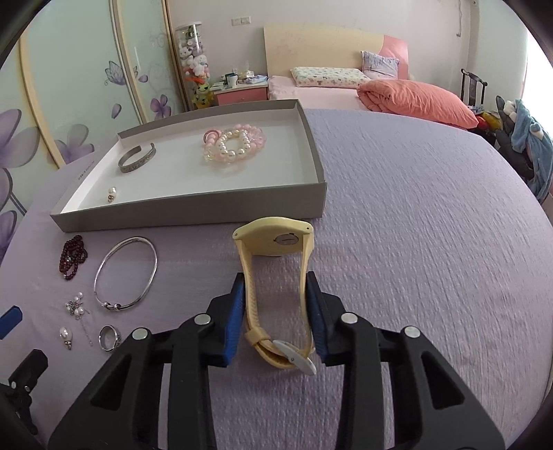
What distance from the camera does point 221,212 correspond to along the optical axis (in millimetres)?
155

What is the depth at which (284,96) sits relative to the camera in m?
1.275

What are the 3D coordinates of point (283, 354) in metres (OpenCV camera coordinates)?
(0.004, 0.063, 0.091)

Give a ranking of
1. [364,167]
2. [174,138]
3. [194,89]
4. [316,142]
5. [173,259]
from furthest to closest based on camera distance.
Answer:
1. [194,89]
2. [174,138]
3. [316,142]
4. [364,167]
5. [173,259]

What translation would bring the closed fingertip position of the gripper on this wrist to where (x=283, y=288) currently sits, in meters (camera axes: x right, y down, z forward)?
(0.004, 0.003, 0.001)

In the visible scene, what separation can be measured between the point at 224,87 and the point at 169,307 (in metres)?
1.932

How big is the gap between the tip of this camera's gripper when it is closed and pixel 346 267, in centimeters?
4.8

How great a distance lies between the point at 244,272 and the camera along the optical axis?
113 mm

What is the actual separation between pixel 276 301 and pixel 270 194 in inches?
2.72

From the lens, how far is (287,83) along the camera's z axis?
4.857 ft

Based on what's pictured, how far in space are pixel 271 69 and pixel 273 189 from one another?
6.723 ft

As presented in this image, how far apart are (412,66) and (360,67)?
73.1 centimetres

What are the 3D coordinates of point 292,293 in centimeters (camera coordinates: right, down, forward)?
(1.0, 4.3, 12.8)

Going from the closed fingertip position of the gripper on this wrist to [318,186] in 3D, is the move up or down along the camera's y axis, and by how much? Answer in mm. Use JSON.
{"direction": "up", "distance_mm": 62}

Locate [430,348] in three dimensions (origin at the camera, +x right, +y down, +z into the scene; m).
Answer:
(0.056, 0.044, 0.052)

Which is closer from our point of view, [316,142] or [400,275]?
[400,275]

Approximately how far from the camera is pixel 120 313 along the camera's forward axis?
11.9 cm

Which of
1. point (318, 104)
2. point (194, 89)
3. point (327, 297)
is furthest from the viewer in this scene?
point (194, 89)

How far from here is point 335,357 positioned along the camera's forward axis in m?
0.063

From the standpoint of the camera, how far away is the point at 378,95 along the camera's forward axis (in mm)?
988

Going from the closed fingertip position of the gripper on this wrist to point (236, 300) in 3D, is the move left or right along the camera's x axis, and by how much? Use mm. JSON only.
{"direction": "left", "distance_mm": 19}

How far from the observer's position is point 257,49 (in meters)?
1.492

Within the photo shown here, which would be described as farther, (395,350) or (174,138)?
(174,138)

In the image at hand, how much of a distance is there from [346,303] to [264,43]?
2.138m

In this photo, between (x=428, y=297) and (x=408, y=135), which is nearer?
(x=428, y=297)

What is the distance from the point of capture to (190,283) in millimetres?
135

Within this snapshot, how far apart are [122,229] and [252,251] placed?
142mm
